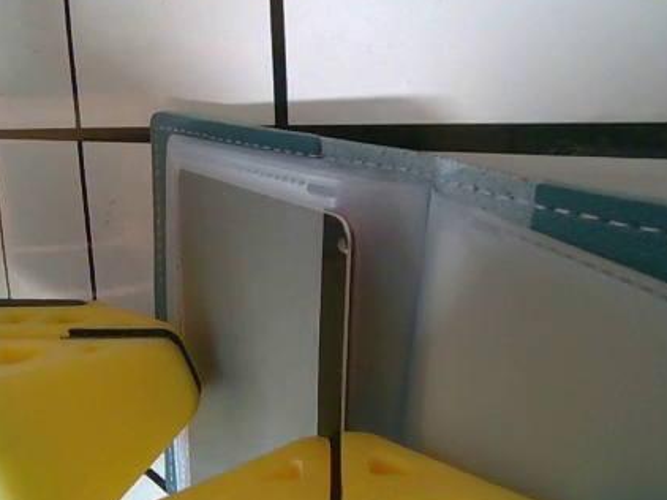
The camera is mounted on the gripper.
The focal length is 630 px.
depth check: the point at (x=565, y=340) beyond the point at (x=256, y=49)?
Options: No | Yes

No

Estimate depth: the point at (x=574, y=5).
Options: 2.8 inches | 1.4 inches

2.8 inches

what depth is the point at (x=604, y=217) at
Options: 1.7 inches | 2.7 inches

2.7 inches

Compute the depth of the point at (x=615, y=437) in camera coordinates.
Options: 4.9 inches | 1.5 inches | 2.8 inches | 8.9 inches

2.8 inches

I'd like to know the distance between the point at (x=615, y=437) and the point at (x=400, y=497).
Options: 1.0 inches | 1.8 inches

1.0 inches

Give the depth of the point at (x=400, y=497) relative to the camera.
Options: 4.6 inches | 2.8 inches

2.8 inches

